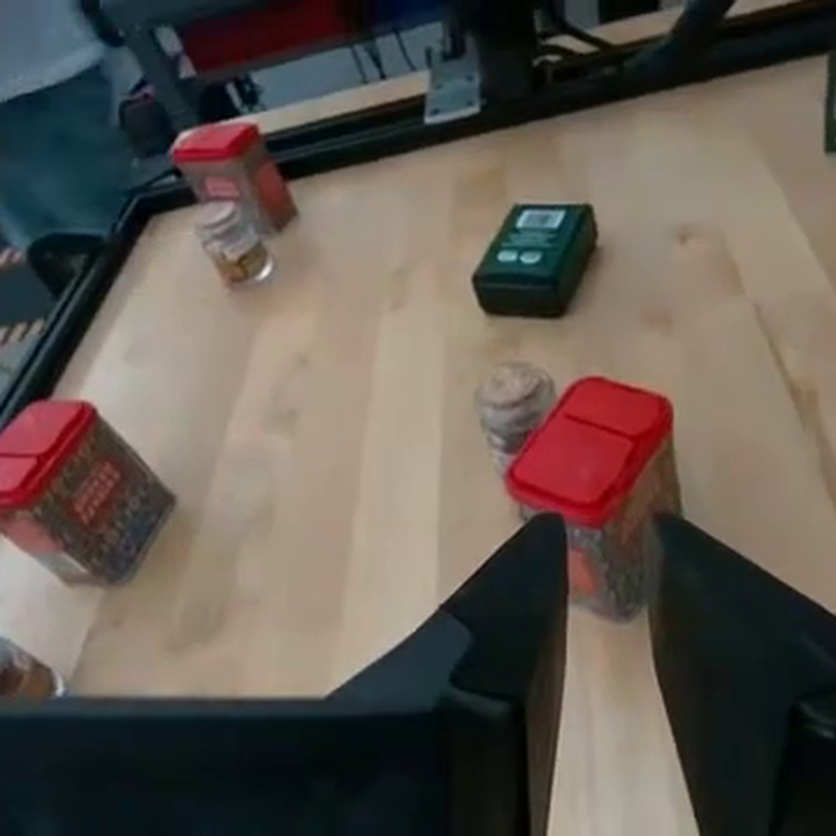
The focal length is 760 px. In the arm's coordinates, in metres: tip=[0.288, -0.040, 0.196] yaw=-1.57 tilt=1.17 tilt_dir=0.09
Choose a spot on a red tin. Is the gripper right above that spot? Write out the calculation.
Red tin: pixel (591, 477)
Where the gripper would land: below the picture
Error right in the picture: about -0.014 m
Error up in the picture: about 0.120 m
Picture right, in the arm's axes = (cos(yaw), sin(yaw)) = (cos(-1.57), sin(-1.57)) = (0.001, -1.000)
Picture up, in the arm's axes = (-sin(yaw), cos(yaw)) = (1.000, 0.001)
Move = error right * picture right + error up * picture up = -0.014 * (0.001, -1.000) + 0.120 * (1.000, 0.001) = (0.120, 0.014) m
Target = tip + move = (0.288, -0.040) + (0.120, 0.014) = (0.408, -0.026) m
Distance to move = sqrt(0.120^2 + 0.014^2) = 0.121 m
Lined up (within 0.02 m)? 0.121 >= 0.02, so no
